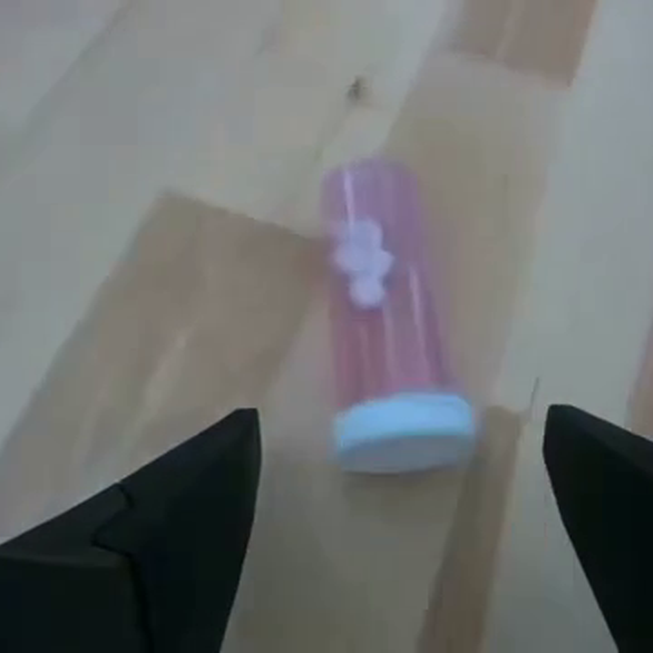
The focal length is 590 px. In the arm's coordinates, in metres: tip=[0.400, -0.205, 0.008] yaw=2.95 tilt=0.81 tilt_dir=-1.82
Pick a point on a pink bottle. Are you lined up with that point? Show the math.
Pink bottle: pixel (403, 423)
Spot straight below the gripper: (400, 435)
Error right in the picture ≈ 0.001 m
Error up in the picture ≈ 0.002 m
Picture right, in the arm's axes = (cos(yaw), sin(yaw)) = (cos(2.95), sin(2.95)) = (-0.982, 0.190)
Picture up, in the arm's axes = (-sin(yaw), cos(yaw)) = (-0.190, -0.982)
Move = error right × picture right + error up × picture up = 0.001 × (-0.982, 0.190) + 0.002 × (-0.190, -0.982) = (-0.001, -0.002) m
Target = tip + move = (0.400, -0.205) + (-0.001, -0.002) = (0.399, -0.207) m
Distance to move = √((-0.001)² + (-0.002)²) = 0.002 m
Lined up (within 0.02 m)? 0.002 < 0.02, so yes
